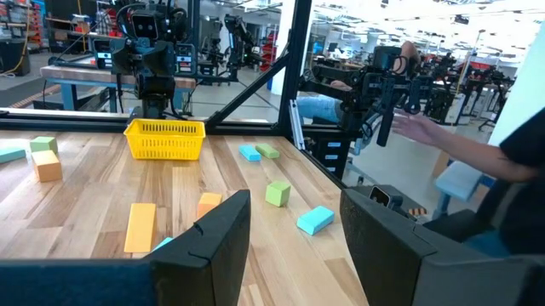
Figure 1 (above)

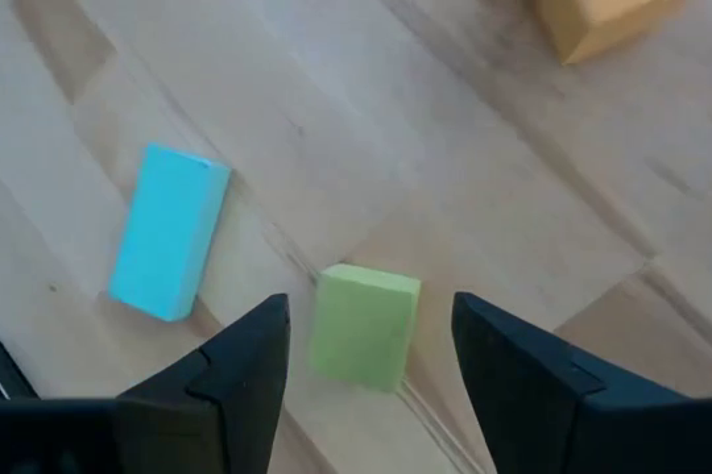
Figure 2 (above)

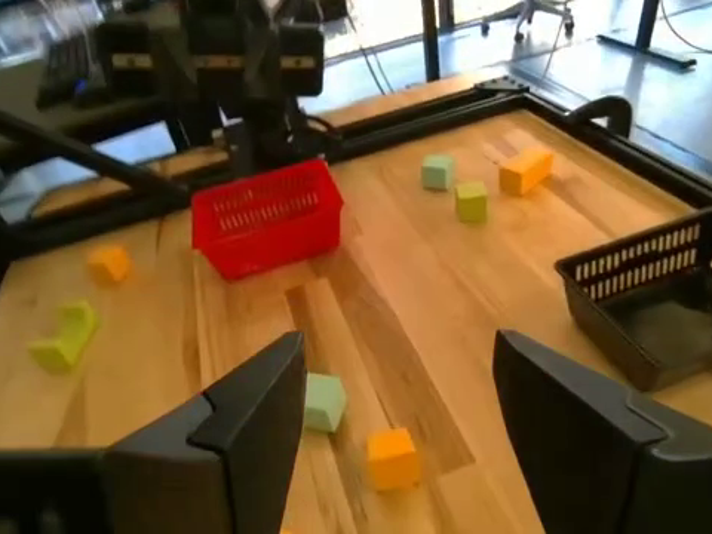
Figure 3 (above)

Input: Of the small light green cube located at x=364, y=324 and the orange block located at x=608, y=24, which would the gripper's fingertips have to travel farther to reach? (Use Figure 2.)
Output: The orange block.
